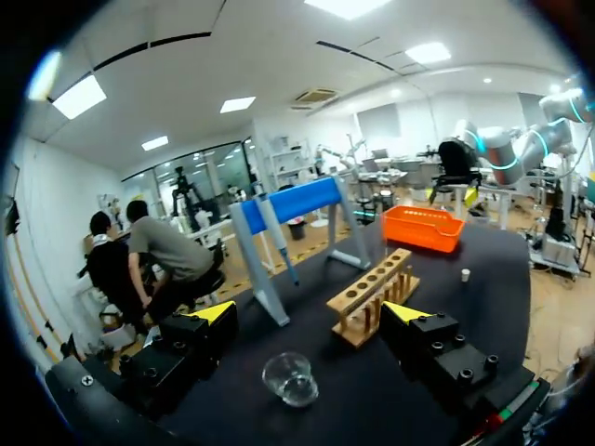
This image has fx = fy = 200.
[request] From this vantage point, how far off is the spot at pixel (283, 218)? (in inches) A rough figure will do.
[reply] 17in
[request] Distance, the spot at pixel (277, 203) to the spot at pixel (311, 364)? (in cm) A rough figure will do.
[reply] 33cm
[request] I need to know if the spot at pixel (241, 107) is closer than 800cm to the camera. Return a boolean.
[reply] true
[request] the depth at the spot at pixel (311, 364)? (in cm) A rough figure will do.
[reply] 30cm
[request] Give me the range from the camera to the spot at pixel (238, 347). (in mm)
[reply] 357mm
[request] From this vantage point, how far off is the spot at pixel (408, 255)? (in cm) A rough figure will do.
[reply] 41cm
